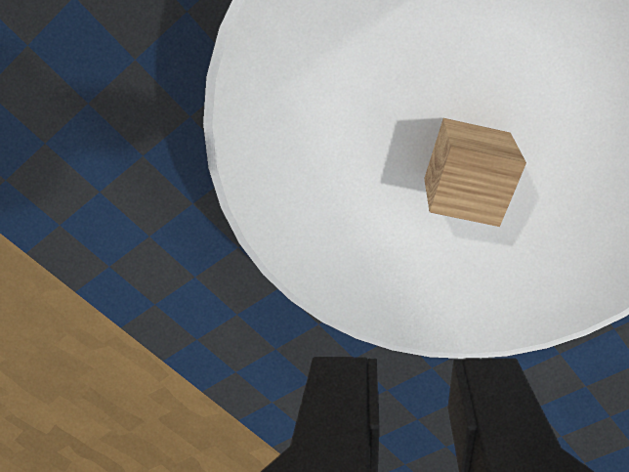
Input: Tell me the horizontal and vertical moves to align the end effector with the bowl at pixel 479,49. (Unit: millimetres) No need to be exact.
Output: right: 35 millimeters, then up: 25 millimeters
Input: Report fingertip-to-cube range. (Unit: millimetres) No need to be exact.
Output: 116 millimeters
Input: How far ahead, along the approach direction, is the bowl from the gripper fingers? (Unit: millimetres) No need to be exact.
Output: 138 millimeters
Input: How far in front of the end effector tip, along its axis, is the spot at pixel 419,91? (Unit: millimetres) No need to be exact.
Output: 139 millimeters
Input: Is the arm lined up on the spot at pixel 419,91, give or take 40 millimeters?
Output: yep
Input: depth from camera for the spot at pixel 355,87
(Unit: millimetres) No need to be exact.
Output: 213 millimeters
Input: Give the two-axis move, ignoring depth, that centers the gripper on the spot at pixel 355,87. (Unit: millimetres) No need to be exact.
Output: left: 11 millimeters, then up: 10 millimeters
